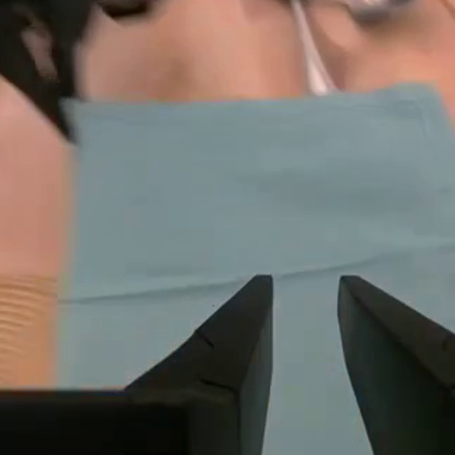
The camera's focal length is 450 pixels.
> Where's the cloth located at column 312, row 189 relative to the claw, left or right?
Right.
> How far forward must the end effector still travel before its fingertips draw even with the cloth located at column 312, row 189? Round it.
15 cm.
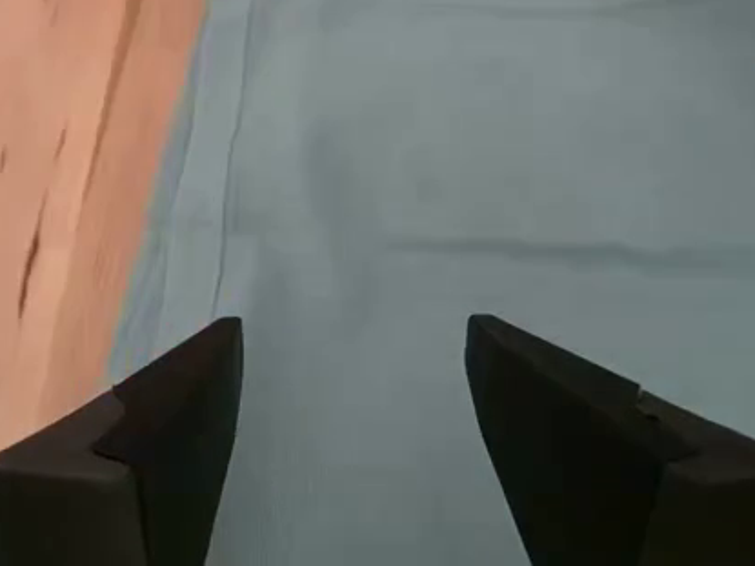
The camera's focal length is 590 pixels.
> Where's the cloth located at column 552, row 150 relative to the claw, left or right?
Right.
> How far forward must the end effector still travel before its fingertips draw even with the cloth? Round it.
9 cm.
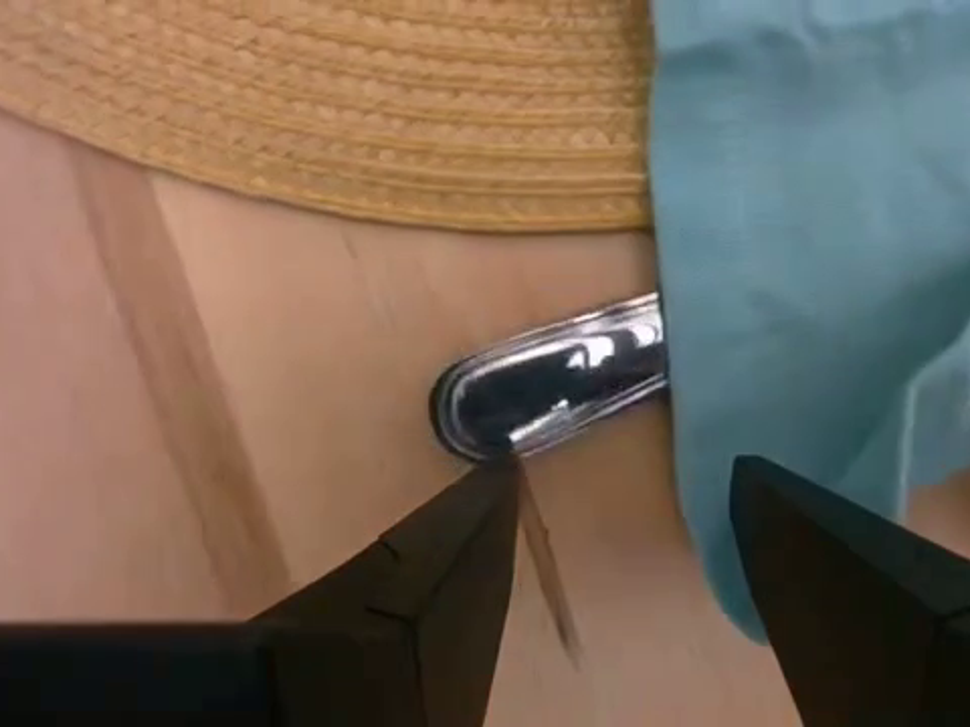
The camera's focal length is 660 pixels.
> Where's the cloth located at column 928, row 158 relative to the claw, left or right?
Right.
> How far forward must the end effector still travel before its fingertips draw even with the cloth located at column 928, row 158? Round it.
3 cm.
